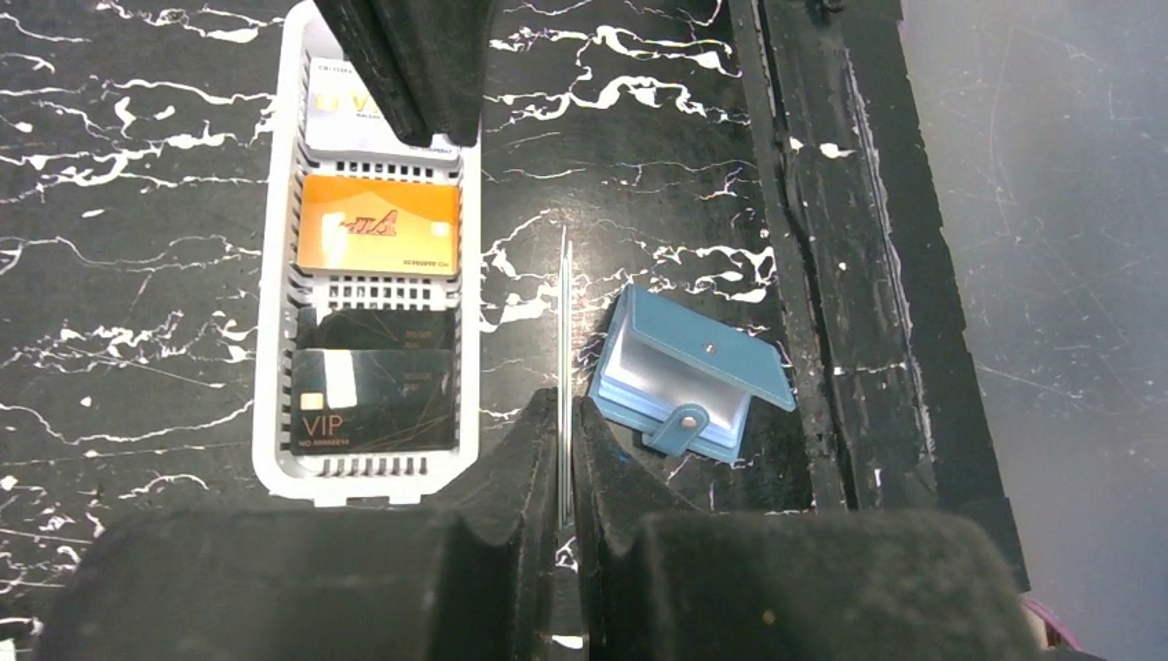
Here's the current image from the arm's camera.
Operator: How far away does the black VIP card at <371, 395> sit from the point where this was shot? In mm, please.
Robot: 325 mm
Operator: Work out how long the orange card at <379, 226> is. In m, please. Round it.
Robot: 0.09 m
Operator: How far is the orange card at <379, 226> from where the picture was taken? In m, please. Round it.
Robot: 0.34 m
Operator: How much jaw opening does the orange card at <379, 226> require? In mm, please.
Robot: 54 mm
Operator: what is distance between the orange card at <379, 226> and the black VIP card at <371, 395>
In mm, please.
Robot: 95 mm
